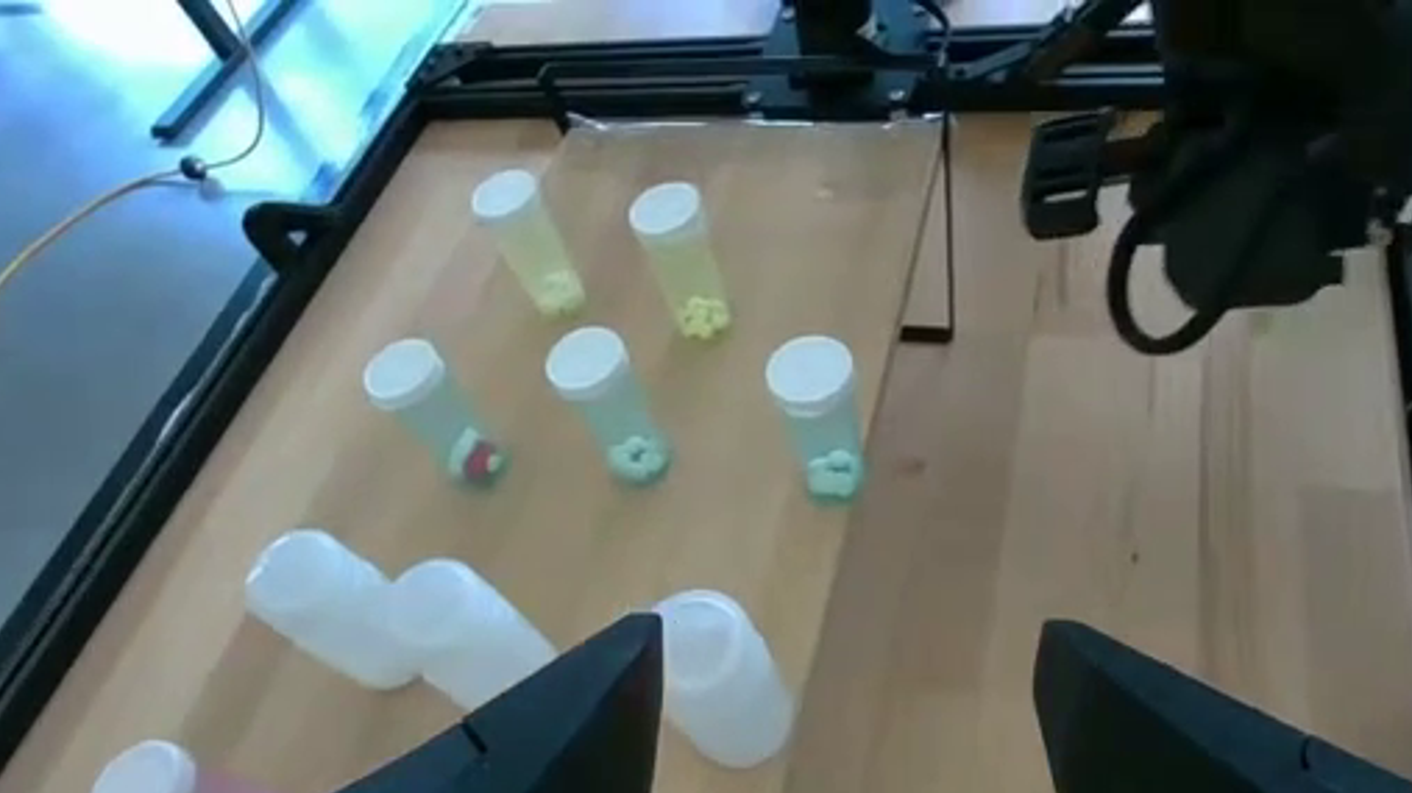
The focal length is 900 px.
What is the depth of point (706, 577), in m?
0.313
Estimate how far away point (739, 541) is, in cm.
31.8
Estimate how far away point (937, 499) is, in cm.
48.1
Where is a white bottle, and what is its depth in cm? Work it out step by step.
Pixel: (313, 588)
Edges: (310, 655), (371, 565)
Apparent size = √((371 − 310)² + (655 − 565)²) = 109 px
Physical size ≈ 3.4 cm
Distance = focal length × physical size ÷ apparent size = 900 × 3.4 ÷ 109 = 28.1 cm
